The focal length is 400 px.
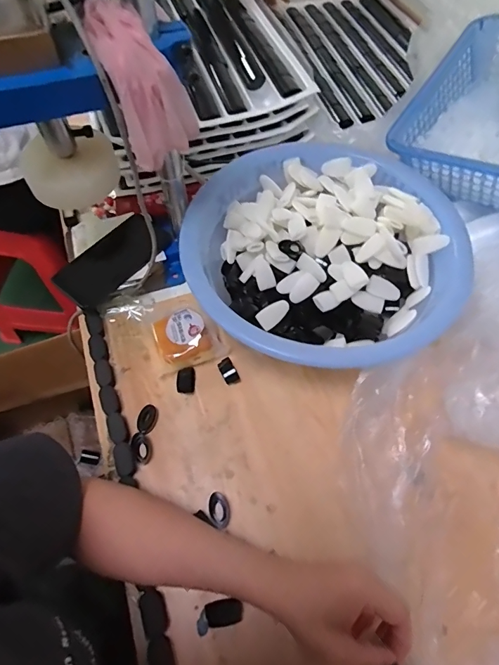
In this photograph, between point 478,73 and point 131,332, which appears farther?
point 478,73

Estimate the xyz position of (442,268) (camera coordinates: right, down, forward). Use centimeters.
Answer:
(23.2, -7.7, 48.6)

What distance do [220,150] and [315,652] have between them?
0.652m

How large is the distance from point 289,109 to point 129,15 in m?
0.344

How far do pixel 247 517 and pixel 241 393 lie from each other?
142mm

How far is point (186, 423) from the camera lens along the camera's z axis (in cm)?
49.1

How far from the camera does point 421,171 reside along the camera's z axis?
582 mm

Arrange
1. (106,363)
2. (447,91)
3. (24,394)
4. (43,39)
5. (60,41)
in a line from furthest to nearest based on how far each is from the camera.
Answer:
1. (24,394)
2. (447,91)
3. (106,363)
4. (60,41)
5. (43,39)

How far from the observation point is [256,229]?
1.801ft

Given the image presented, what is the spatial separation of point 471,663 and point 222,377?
370 millimetres

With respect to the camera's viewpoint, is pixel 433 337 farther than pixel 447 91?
No

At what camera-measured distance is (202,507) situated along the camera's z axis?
43.9 cm

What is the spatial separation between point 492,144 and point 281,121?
313 millimetres

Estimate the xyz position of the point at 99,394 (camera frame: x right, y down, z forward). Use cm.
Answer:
(-18.3, 7.6, 49.3)

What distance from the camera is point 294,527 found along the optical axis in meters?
0.430

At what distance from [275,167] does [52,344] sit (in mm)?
655

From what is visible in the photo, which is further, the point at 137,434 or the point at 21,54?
the point at 137,434

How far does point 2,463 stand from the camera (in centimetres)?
31.8

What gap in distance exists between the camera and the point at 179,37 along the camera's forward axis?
37.2 centimetres

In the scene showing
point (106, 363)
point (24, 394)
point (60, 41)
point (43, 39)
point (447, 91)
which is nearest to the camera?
point (43, 39)

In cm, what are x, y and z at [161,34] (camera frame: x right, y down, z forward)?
(-8.1, -27.3, 37.1)

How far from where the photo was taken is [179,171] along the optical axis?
1.640ft

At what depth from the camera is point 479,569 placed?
40.4cm
